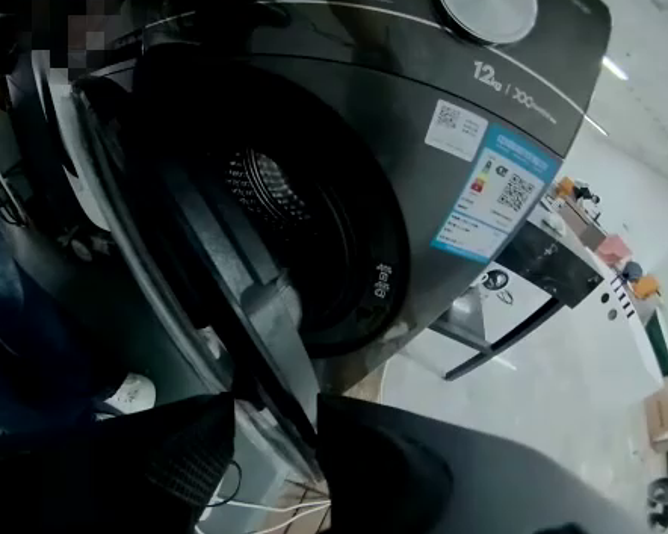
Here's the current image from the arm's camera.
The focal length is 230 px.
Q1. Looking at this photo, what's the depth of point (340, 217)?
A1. 0.226 meters

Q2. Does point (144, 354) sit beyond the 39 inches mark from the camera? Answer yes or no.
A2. no

